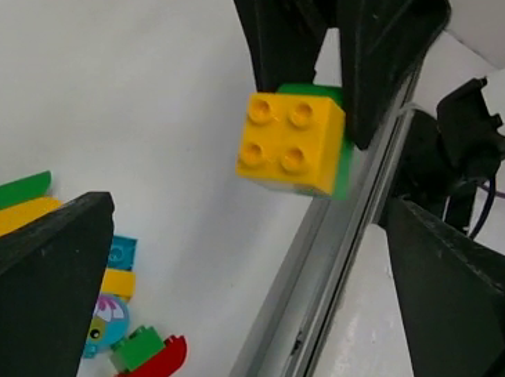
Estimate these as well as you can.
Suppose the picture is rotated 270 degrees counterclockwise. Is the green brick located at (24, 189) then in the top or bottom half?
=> top
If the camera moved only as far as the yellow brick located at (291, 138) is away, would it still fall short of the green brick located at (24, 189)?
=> yes
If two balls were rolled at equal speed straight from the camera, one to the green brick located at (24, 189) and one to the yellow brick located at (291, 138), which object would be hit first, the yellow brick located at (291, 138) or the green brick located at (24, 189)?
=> the yellow brick
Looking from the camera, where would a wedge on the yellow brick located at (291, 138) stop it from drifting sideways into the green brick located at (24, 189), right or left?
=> left
